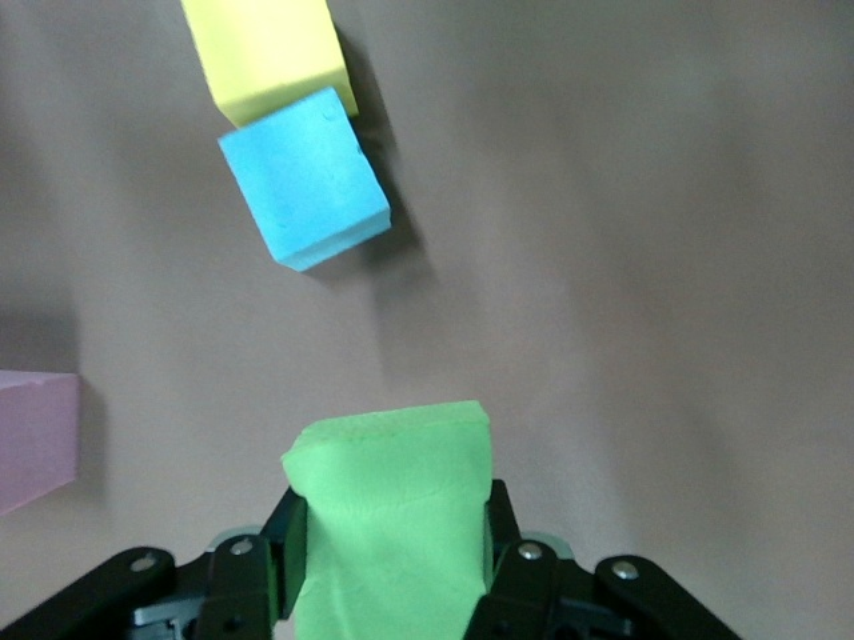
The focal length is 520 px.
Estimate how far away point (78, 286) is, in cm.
28.8
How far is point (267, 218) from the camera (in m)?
0.236
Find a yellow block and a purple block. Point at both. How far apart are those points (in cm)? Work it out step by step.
Yellow block: at (268, 52), depth: about 23.4 cm
Purple block: at (40, 403), depth: about 26.1 cm
Offset in the image plane: about 20.6 cm
Depth offset = 26.1 - 23.4 = 2.7 cm
Total distance = sqrt(offset in the image plane^2 + depth offset^2) = sqrt(20.6^2 + 2.7^2) = 20.8 cm
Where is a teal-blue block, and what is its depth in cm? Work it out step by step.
Location: (315, 199)
Edges: (251, 209), (363, 156)
Size in the image = sqrt((363 - 251)^2 + (209 - 156)^2) = 124 px
True size: about 5.7 cm
Depth = focal length * true size / size in the image = 520 * 5.7 / 124 = 23.9 cm
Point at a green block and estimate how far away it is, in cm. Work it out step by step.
Location: (395, 483)
Edges: (308, 532), (483, 519)
Size in the image = sqrt((483 - 308)^2 + (532 - 519)^2) = 175 px
True size: about 4.7 cm
Depth = focal length * true size / size in the image = 520 * 4.7 / 175 = 14.0 cm
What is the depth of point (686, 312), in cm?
30.5
